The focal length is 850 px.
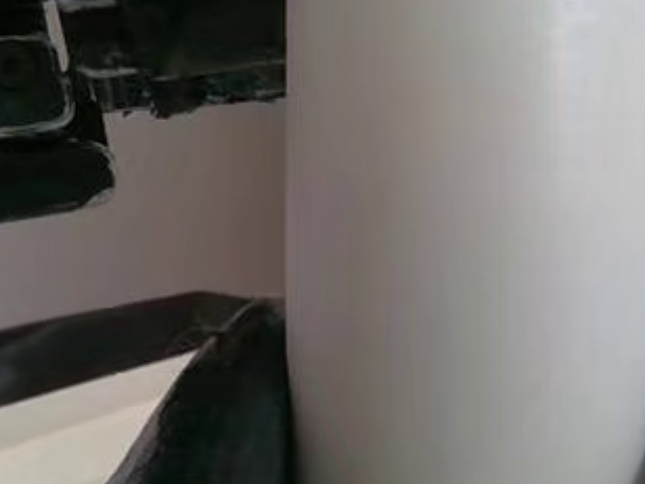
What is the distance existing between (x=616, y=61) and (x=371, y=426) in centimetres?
3.5

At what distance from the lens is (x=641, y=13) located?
0.068 metres

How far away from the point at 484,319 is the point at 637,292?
0.014 meters

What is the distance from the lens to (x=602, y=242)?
0.212 ft

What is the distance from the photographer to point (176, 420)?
70mm

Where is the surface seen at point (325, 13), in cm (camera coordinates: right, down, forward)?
(0.0, -1.9, 7.2)

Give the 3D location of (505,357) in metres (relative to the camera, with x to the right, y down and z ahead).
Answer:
(0.014, 0.009, 0.063)

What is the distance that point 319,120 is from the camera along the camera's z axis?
72 millimetres

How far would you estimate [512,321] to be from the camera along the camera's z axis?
6.3 cm

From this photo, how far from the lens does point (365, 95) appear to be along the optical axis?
0.068 metres

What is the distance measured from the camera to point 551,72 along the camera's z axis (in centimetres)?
6.3

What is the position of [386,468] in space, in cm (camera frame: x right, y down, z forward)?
(0.5, 1.8, 6.5)

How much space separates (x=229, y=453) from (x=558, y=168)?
0.109ft

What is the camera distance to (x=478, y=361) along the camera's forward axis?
0.206ft

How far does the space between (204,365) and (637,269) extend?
0.127ft

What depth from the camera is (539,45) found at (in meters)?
0.063
